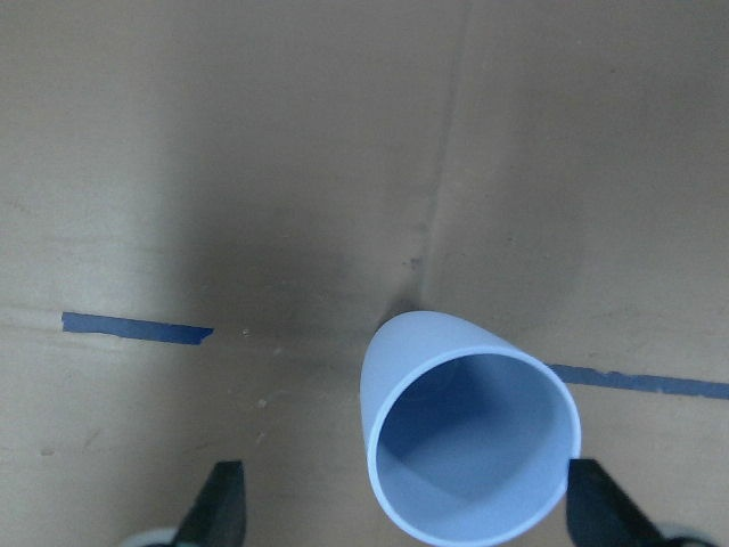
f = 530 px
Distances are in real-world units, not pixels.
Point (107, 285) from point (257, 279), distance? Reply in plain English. The distance is about 2.9 inches.
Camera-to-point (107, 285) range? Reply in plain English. It's roughly 10.5 inches from the lens.
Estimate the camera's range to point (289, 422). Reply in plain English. Estimated at 11.4 inches.
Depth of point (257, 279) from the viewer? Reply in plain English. Roughly 10.8 inches from the viewpoint.
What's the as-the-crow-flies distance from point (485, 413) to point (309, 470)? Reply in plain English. Close to 4.2 inches.
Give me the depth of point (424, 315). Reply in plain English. Its depth is about 10.4 inches.
